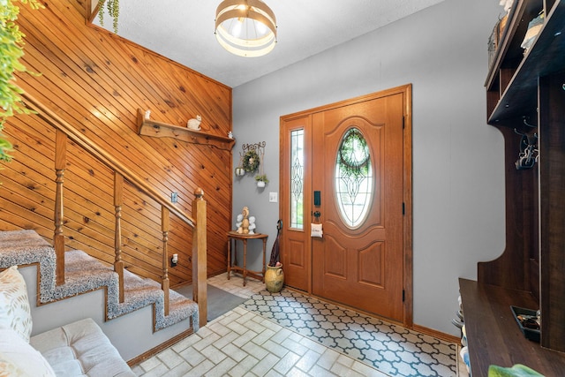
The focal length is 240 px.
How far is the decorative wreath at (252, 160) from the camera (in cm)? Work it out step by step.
Edges: (251, 150), (251, 173)
Actual size ~ 34.3 cm
Apparent size = 173 - 150 = 23 px
Depth = focal length * actual size / apparent size = 240 * 34.3 / 23 = 357.9 cm
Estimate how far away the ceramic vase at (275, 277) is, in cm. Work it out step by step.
Edges: (274, 266), (274, 293)
Actual size ~ 34.2 cm
Apparent size = 293 - 266 = 27 px
Depth = focal length * actual size / apparent size = 240 * 34.2 / 27 = 304.0 cm
